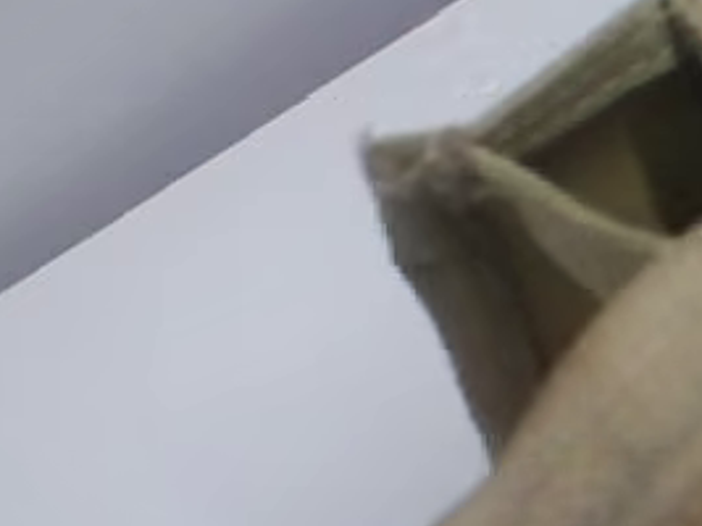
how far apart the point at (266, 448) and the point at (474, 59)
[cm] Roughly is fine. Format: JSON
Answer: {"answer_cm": 16}
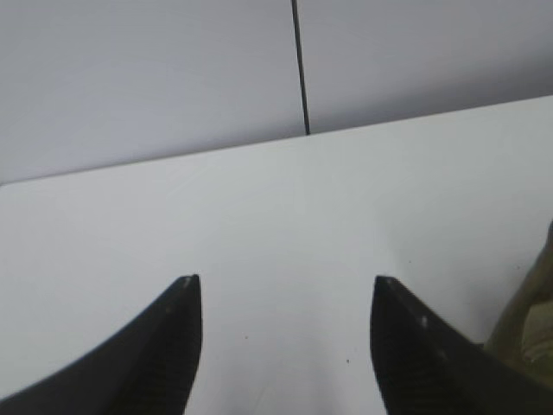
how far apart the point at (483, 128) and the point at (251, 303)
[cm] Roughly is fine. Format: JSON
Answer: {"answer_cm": 31}
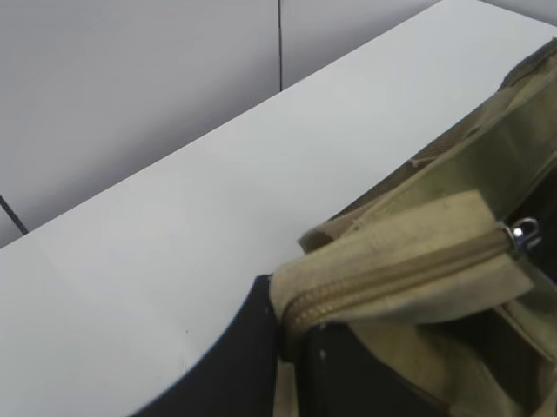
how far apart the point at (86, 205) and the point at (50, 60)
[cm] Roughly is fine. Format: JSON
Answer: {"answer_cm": 13}
